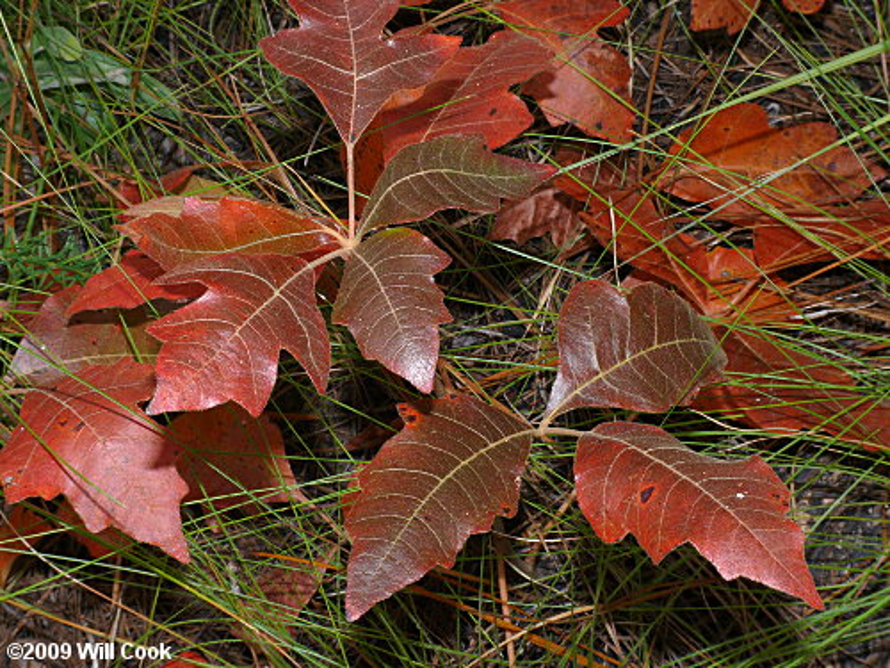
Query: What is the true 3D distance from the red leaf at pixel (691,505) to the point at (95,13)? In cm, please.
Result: About 26 cm apart.
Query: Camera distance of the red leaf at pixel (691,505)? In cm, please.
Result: 33 cm, roughly.
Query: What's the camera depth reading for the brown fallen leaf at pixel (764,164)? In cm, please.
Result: Around 42 cm.
